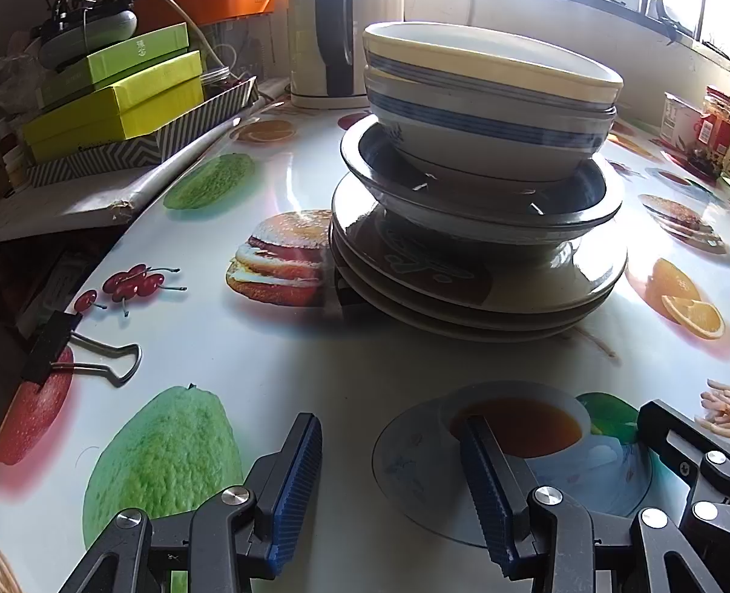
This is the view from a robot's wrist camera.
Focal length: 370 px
What's the distance between the spot at (114,317) and the kettle located at (329,16)?
A) 0.309 m B) 0.134 m C) 0.203 m

A

The spot at (186,65) from the spot at (496,109), distance?
A) 0.741 m B) 0.431 m

B

Is the kettle located at (329,16) further back in the scene than the spot at (460,586)?
A) No B) Yes

B

How much greater is the camera distance to the spot at (204,40) than to the spot at (114,317)?
A) 0.149 m B) 0.236 m

B

Give me the range from the camera to the spot at (186,65).
A) 0.356 m B) 0.186 m

A

